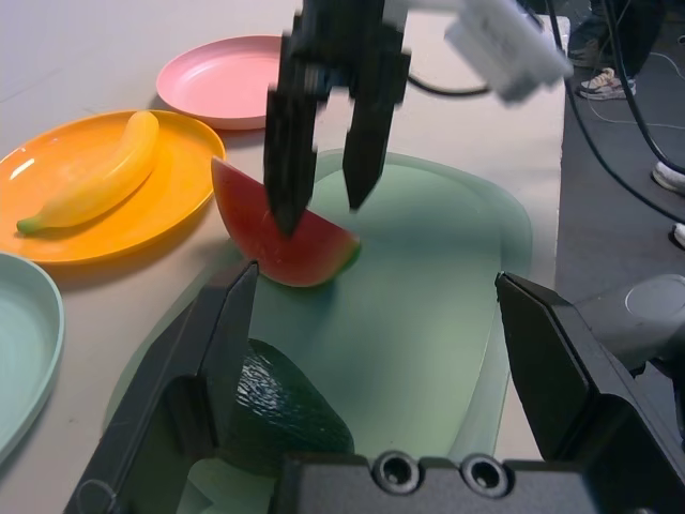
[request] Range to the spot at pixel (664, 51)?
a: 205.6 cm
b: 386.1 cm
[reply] a: 205.6 cm
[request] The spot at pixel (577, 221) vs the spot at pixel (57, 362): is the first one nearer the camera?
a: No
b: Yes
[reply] a: No
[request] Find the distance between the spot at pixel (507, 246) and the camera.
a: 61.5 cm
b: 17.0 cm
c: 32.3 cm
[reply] c: 32.3 cm
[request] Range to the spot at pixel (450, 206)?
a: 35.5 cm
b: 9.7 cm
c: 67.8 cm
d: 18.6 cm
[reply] a: 35.5 cm
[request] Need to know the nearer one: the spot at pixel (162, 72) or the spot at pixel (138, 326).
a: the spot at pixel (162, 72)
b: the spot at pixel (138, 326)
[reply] b: the spot at pixel (138, 326)
